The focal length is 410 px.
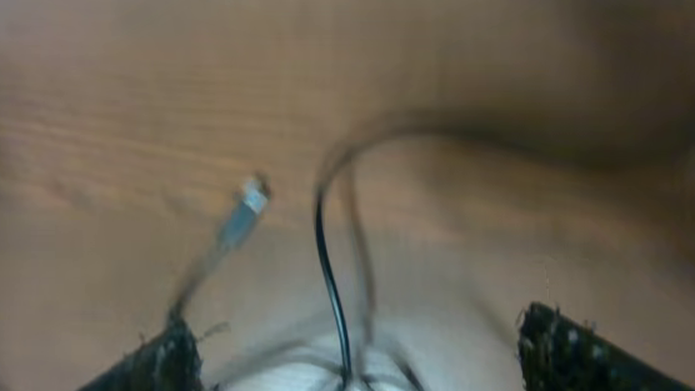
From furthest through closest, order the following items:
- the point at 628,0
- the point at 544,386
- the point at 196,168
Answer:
the point at 196,168 > the point at 628,0 > the point at 544,386

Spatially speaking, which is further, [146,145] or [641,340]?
[146,145]

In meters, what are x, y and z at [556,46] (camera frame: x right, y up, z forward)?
(0.115, 0.082, 0.222)

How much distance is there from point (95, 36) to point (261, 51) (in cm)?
13.8

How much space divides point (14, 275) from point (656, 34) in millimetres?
436

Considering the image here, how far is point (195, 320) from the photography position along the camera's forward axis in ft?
0.83

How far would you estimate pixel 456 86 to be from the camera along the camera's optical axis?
233mm

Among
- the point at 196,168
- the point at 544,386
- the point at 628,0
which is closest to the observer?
the point at 544,386

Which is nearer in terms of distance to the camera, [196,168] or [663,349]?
[663,349]

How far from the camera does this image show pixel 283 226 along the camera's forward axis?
9.73 inches

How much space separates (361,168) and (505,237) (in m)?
0.09

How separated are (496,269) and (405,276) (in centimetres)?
4.9

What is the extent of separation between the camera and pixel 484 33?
0.765 feet

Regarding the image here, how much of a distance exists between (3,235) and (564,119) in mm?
388

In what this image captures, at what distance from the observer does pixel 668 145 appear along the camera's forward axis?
20.4 centimetres

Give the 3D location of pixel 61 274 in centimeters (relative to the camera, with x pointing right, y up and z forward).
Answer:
(-20.1, -5.5, 28.1)

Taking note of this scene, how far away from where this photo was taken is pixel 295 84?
25.7cm

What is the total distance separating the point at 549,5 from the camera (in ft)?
0.74

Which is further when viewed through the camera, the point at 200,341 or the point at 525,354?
the point at 200,341

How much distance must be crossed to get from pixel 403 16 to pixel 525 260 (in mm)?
158

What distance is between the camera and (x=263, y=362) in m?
0.24

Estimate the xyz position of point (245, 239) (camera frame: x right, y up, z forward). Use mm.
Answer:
(-63, -27, 252)

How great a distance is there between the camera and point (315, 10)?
260mm
